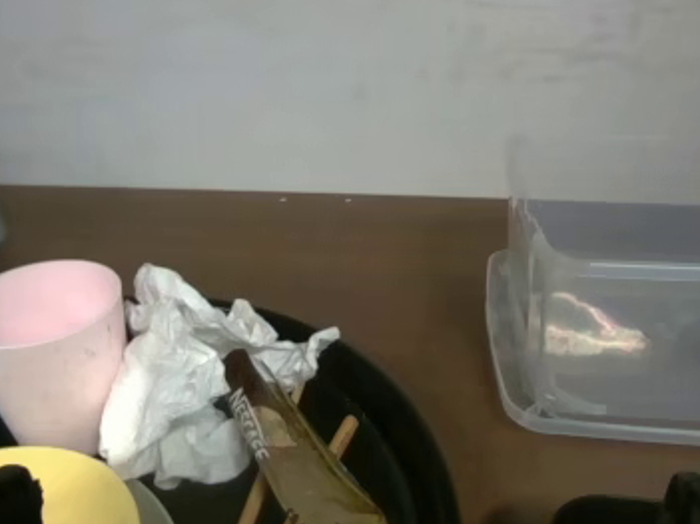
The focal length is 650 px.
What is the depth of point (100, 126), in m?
0.637
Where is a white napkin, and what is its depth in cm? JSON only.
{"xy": [166, 435], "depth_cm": 31.2}
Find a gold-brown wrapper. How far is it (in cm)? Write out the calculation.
Pixel: (336, 515)
Edge pixels: (288, 513), (345, 469)
Apparent size = sqrt((345 - 288)^2 + (513 - 469)^2) = 72 px
Real size: about 3.1 cm
Depth = focal length * real size / apparent size = 650 * 3.1 / 72 = 28.0 cm
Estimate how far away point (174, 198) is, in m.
0.637
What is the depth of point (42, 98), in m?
0.630
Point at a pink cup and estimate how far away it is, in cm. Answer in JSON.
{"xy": [38, 319], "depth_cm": 33.6}
